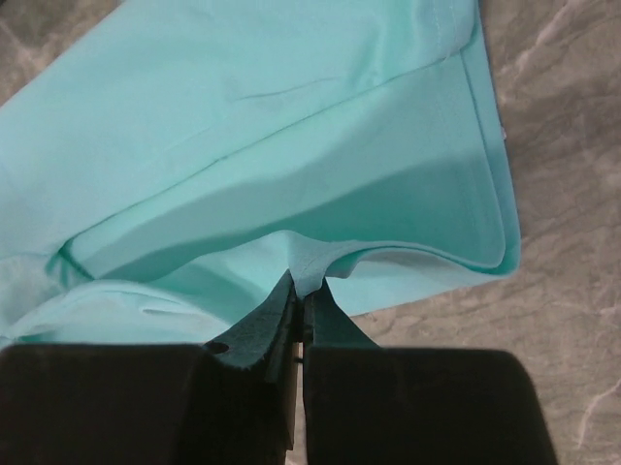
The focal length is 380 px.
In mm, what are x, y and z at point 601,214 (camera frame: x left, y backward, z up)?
(-131, -175, 7)

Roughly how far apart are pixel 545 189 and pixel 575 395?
0.419 ft

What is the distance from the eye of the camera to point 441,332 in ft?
0.762

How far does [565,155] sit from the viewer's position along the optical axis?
0.170 metres

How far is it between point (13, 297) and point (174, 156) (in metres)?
0.255

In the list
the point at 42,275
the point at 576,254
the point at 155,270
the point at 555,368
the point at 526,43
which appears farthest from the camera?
the point at 42,275

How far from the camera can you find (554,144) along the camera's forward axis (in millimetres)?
170

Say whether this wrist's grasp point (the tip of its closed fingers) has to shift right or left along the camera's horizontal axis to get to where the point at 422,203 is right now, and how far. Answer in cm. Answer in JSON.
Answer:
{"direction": "right", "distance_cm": 6.1}

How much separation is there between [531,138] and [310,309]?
13.8cm

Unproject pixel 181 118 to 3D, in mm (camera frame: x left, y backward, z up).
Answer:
(85, -236, 70)

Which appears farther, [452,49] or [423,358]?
[452,49]

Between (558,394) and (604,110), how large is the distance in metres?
0.161

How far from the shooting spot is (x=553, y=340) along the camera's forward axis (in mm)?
208

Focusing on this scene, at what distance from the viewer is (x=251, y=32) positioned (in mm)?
198

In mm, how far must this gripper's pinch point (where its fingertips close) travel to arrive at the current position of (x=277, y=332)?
65

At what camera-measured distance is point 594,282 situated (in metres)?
0.188

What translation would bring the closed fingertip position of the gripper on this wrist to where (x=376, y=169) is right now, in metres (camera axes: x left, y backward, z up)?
(-0.037, -0.055, 0.052)

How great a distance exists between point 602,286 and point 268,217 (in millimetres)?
185

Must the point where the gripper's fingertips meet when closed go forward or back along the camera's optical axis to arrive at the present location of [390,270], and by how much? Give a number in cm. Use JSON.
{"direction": "forward", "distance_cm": 6.8}

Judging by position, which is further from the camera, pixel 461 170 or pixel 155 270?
pixel 155 270

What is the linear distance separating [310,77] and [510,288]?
0.508ft

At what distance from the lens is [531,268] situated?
197 millimetres

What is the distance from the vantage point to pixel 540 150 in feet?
0.567

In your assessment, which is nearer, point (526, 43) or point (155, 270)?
point (526, 43)

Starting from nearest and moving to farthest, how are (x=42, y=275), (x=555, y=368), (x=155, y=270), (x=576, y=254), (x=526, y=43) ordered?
(x=526, y=43)
(x=576, y=254)
(x=555, y=368)
(x=155, y=270)
(x=42, y=275)

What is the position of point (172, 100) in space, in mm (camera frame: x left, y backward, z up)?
(90, -233, 80)

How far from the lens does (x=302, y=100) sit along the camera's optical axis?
0.204 m
